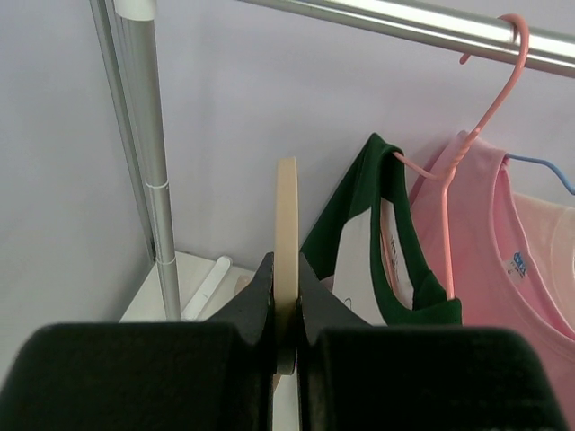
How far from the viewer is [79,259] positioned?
0.511m

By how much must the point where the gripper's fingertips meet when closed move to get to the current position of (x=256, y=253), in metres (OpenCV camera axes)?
(-0.068, 0.055, 0.576)

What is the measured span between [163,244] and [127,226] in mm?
267

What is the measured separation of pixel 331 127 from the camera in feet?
1.626

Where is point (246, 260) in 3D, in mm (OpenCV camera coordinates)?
(-94, 90, 749)

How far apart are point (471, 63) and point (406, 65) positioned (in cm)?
7.2

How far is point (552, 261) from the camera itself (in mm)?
350

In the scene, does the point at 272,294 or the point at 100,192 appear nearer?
the point at 272,294

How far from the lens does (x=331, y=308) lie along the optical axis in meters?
0.088

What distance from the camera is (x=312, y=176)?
56.2 cm

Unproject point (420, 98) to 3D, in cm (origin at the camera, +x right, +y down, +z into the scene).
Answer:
(16.5, -15.2, 44.2)

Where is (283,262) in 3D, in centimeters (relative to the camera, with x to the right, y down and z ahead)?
(-0.2, 1.3, 10.3)

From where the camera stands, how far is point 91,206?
20.11 inches

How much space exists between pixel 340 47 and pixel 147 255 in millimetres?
570

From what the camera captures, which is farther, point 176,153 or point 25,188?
point 176,153

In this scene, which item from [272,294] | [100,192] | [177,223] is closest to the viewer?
[272,294]

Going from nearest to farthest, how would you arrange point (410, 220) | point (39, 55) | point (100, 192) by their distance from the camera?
point (410, 220)
point (39, 55)
point (100, 192)

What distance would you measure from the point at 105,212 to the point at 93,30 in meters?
0.260

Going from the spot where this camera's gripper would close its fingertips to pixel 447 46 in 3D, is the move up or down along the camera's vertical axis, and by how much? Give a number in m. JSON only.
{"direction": "up", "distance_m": 0.118}

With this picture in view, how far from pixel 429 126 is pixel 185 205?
445mm

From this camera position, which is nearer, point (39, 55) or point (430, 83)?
point (39, 55)

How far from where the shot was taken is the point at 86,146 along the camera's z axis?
0.467 m

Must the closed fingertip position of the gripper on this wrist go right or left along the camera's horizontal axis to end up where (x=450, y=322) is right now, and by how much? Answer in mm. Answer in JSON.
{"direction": "right", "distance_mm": 109}

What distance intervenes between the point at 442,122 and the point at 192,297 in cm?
52.1

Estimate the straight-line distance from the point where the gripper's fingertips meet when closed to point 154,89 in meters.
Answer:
0.196

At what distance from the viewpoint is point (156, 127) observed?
29.4 cm

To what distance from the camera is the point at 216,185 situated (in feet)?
2.024
